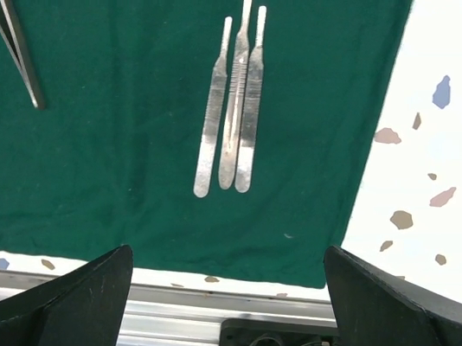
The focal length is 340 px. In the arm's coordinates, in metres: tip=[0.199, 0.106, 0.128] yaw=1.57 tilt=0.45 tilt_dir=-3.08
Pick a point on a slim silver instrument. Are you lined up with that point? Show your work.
Slim silver instrument: at (217, 91)
Where the gripper would land: (234, 171)
Error right in the image ~ -0.011 m
Error up in the image ~ 0.057 m
Image right, in the arm's axes = (cos(yaw), sin(yaw)) = (cos(1.57), sin(1.57)) = (0.001, 1.000)
Image up, in the arm's axes = (-sin(yaw), cos(yaw)) = (-1.000, 0.001)
Move = error right * image right + error up * image up = -0.011 * (0.001, 1.000) + 0.057 * (-1.000, 0.001) = (-0.057, -0.011) m
Target = tip + move = (0.199, 0.106) + (-0.057, -0.011) = (0.142, 0.095) m
Distance to move = sqrt((-0.057)**2 + (-0.011)**2) = 0.058 m
Lined up (within 0.02 m)? 0.058 >= 0.02, so no
